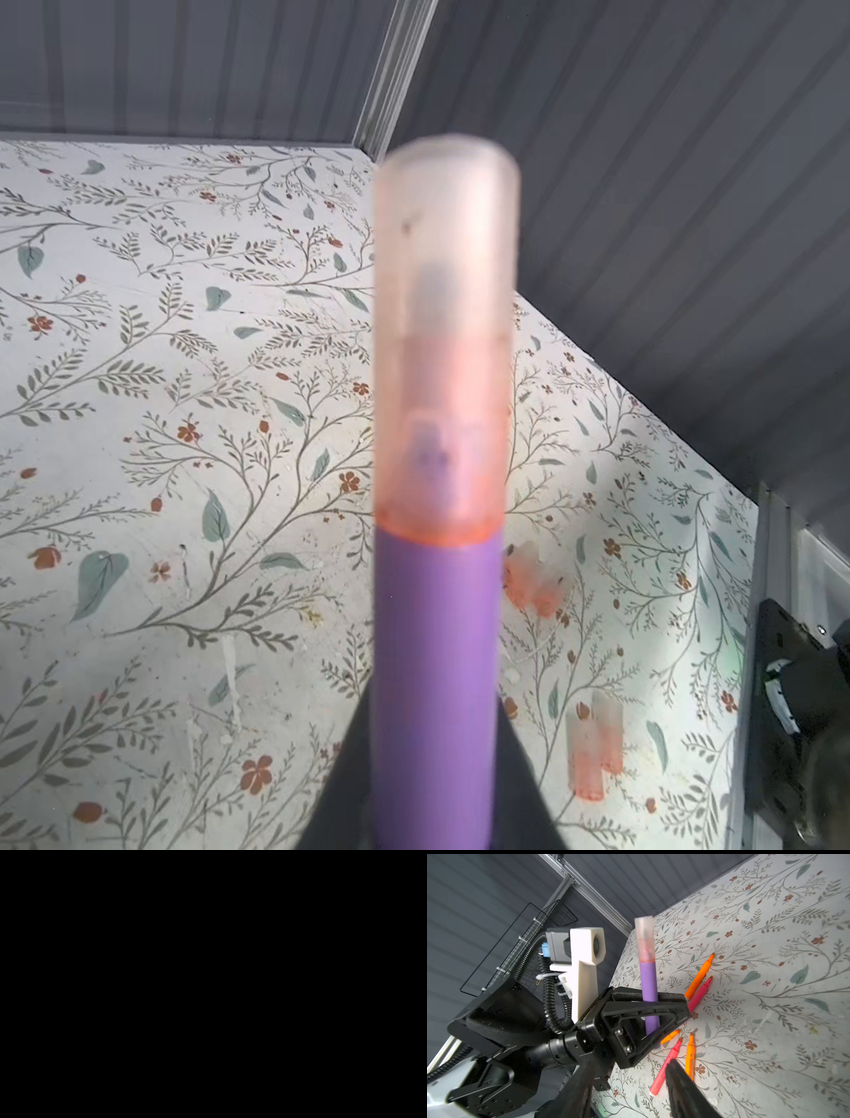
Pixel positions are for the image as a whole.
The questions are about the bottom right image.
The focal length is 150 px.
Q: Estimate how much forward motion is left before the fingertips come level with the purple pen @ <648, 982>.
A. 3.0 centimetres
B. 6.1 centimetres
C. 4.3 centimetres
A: B.
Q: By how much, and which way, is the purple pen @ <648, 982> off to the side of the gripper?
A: right by 1.8 centimetres
